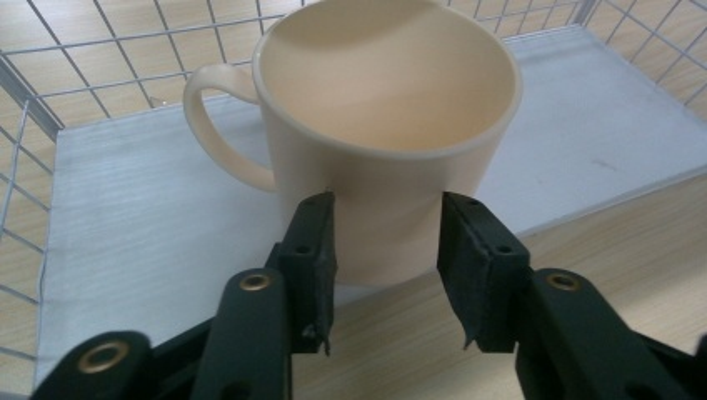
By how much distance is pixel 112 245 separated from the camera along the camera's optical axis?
6.72 inches

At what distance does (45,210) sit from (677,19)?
1.733 feet

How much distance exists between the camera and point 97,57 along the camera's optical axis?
0.884 ft

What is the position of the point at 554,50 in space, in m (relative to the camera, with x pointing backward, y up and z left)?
(-0.281, 0.117, -0.157)

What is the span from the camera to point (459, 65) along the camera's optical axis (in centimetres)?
15.7

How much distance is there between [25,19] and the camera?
29.4cm

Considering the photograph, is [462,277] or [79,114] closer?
[462,277]

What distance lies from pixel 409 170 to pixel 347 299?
0.328 feet

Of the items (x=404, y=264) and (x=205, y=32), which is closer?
(x=404, y=264)

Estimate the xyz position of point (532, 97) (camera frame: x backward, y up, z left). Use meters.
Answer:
(-0.247, 0.071, -0.123)

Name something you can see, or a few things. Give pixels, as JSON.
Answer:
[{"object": "mug", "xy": [376, 125]}]

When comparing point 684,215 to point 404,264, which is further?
point 684,215

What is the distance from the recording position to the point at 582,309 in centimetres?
6.1

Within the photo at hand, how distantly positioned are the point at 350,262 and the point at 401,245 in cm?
2.6

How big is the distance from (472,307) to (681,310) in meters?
0.176

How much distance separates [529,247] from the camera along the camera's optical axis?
19.8cm

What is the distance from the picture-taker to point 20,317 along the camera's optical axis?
16.4cm

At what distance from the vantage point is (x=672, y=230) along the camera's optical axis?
0.210 meters
